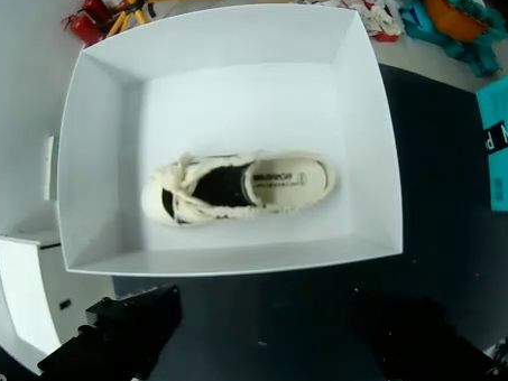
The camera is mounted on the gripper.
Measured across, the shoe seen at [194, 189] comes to 7 centimeters.
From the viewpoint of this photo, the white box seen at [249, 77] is 34 centimeters away.
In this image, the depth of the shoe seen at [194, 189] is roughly 28 centimeters.
